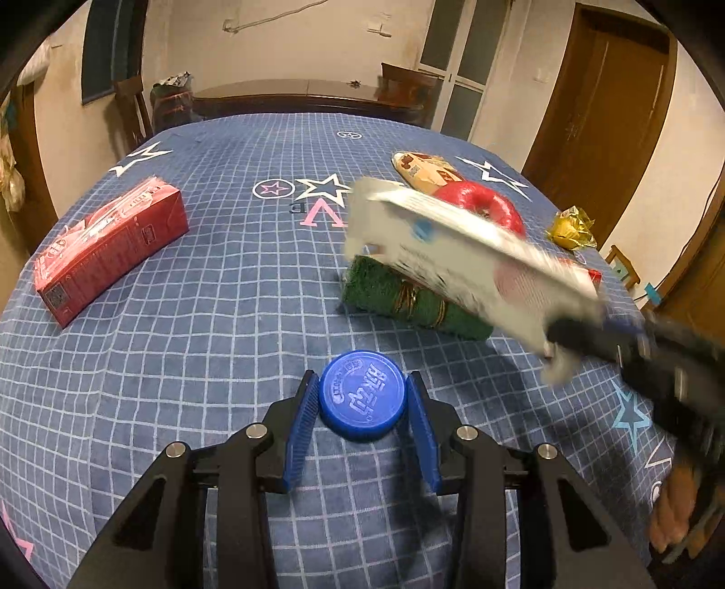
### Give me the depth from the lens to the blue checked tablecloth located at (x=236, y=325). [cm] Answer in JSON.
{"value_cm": 13.6}

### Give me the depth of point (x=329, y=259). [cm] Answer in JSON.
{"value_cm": 18.2}

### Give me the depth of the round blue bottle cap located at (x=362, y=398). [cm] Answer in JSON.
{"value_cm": 11.0}

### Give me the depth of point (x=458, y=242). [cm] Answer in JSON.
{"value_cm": 10.3}

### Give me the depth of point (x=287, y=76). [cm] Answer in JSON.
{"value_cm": 136.1}

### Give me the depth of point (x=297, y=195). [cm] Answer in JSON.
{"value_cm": 23.0}

